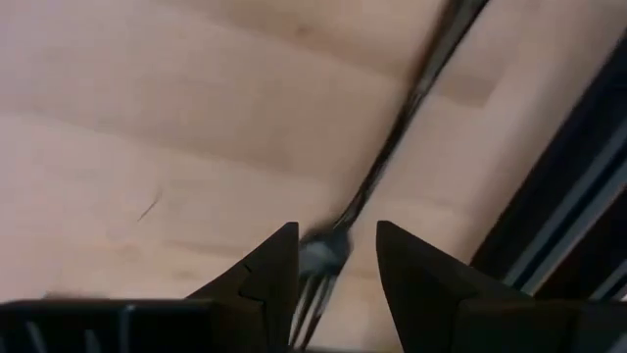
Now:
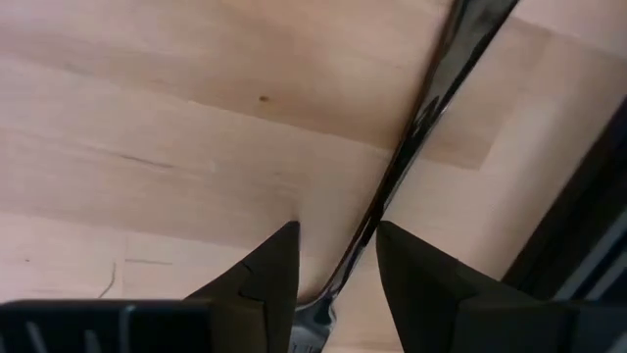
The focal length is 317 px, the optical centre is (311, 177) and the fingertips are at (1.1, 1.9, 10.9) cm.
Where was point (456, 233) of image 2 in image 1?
[462, 170]
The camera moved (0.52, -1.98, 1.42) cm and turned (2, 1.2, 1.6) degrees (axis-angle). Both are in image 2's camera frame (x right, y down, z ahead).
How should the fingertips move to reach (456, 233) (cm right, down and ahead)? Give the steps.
In image 1: (462, 170)
Lens distortion: small
With the camera's turn undone = (462, 170) rotated by (-2, -1.2, -1.6) degrees = (454, 177)
Disparity in y = 177 − 233 = -56 px
Pixels from centre = 177 − 177 = 0 px
Depth = (focal length × move down − pixels from centre × move ahead) / disparity = (317 × (-1.98) − 0 × 1.42) / (-56) = (-627.66 − 0) / (-56) = -627.66 / (-56) = 11.2 cm
Right of the camera = (x − centre x) × depth / focal length = (456 − 311) × 11.2 / 317 = 5.1 cm
Down from the camera = (y − centre y) × depth / focal length = (233 − 177) × 11.2 / 317 = 2.0 cm
From the fingertips = (right, down, depth) − fingertips = (5.1, 2.0, 11.2) − (1.1, 1.9, 10.9) = (4.0, 0.1, 0.3) cm
If I closed now, would that point be between the fingertips? maybe
